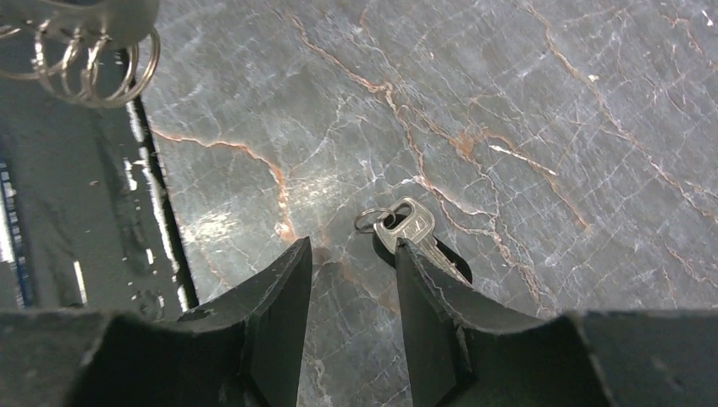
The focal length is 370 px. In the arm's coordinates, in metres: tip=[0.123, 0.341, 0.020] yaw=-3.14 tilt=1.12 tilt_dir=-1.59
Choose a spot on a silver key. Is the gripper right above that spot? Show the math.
Silver key: at (415, 229)
Going straight down, the gripper lands at: (352, 249)
Offset right in the picture ≈ 0.026 m
Offset up in the picture ≈ 0.008 m
Picture right, in the arm's axes = (cos(yaw), sin(yaw)) = (cos(-3.14), sin(-3.14)) = (-1.000, -0.002)
Picture up, in the arm's axes = (-sin(yaw), cos(yaw)) = (0.002, -1.000)
Move = offset right * picture right + offset up * picture up = 0.026 * (-1.000, -0.002) + 0.008 * (0.002, -1.000) = (-0.026, -0.008) m
Goal = tip + move = (0.123, 0.341) + (-0.026, -0.008) = (0.097, 0.333) m
Length of the move = sqrt((-0.026)^2 + (-0.008)^2) = 0.027 m
Lined up (within 0.02 m)? 0.027 >= 0.02, so no
